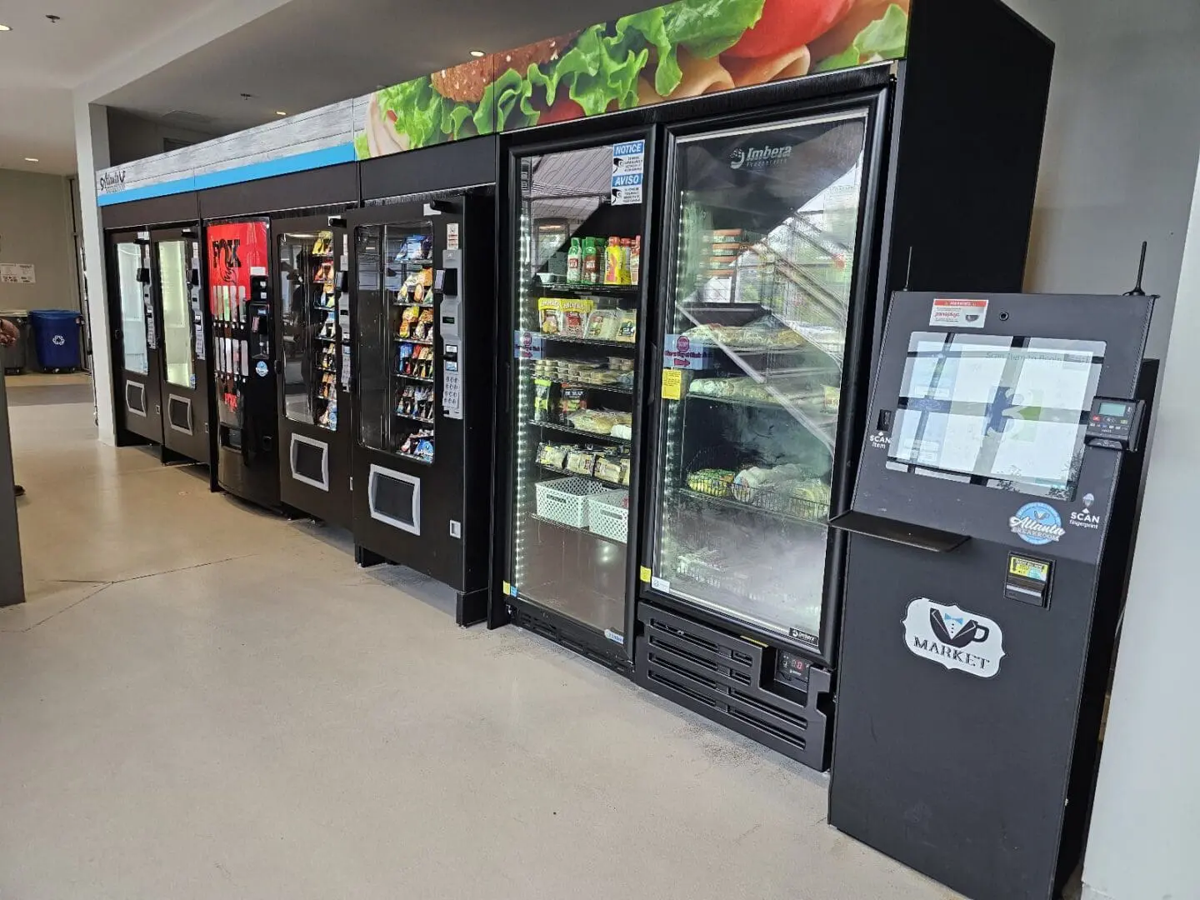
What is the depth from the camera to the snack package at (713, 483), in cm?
301.6
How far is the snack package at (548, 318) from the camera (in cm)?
348.0
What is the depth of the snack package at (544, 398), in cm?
357.6
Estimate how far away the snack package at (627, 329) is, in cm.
319.3
